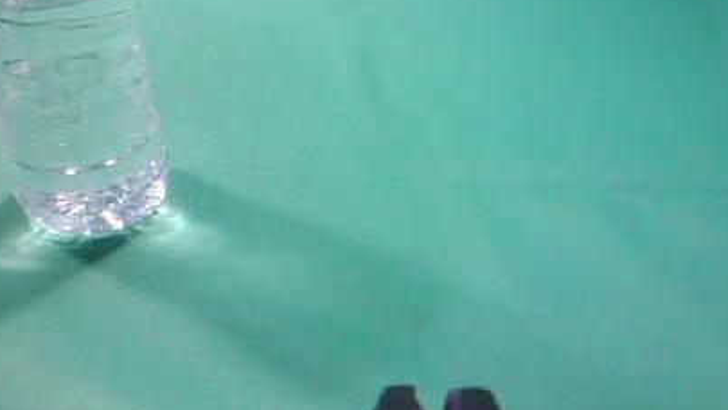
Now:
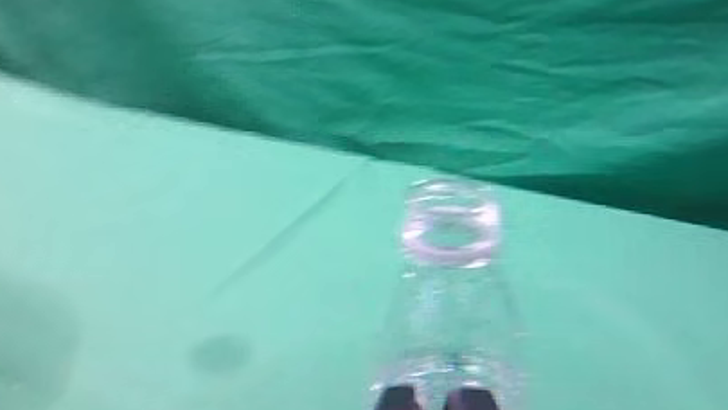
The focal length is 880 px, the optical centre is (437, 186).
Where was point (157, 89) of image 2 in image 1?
out of view
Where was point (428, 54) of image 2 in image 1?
out of view
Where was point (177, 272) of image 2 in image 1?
out of view
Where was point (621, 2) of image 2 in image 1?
out of view
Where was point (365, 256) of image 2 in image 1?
out of view
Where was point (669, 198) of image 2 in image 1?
out of view
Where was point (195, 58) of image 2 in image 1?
out of view
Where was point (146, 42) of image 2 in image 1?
out of view
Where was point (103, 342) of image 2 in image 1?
out of view
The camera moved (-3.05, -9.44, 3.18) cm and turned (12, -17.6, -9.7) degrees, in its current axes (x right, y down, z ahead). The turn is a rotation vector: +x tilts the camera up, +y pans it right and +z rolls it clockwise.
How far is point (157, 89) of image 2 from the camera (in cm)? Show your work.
In image 1: out of view, so can't triangulate
Depth ≈ 83.5 cm
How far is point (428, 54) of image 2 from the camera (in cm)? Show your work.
In image 1: out of view, so can't triangulate
Depth ≈ 72.6 cm
